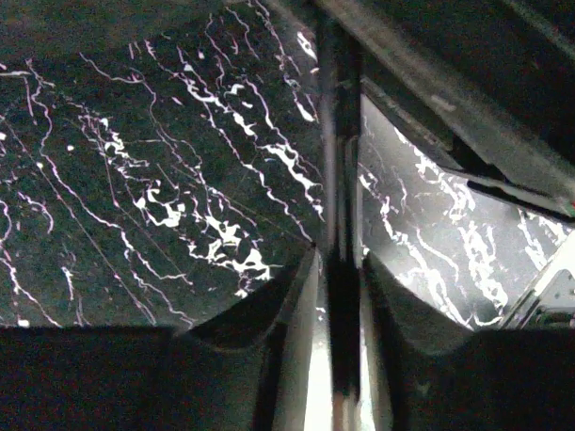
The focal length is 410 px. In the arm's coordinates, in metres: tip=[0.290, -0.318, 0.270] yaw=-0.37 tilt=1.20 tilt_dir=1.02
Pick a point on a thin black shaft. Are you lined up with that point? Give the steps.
Thin black shaft: at (337, 45)
Going straight down, the gripper lands at: (220, 299)
Offset right in the picture ≈ -0.031 m (measured in the arm's xy plane; from this camera angle, the point appears right of the landing spot)
Offset up in the picture ≈ 0.035 m
Picture right, in the arm's axes = (cos(yaw), sin(yaw)) = (cos(-0.37), sin(-0.37)) = (0.932, -0.362)
Picture up, in the arm's axes = (-sin(yaw), cos(yaw)) = (0.362, 0.932)
Move = offset right * picture right + offset up * picture up = -0.031 * (0.932, -0.362) + 0.035 * (0.362, 0.932) = (-0.016, 0.044) m
Target = tip + move = (0.290, -0.318) + (-0.016, 0.044) = (0.274, -0.274) m
Distance to move = sqrt((-0.016)^2 + 0.044^2) = 0.047 m
Lined up (within 0.02 m)? 0.047 >= 0.02, so no
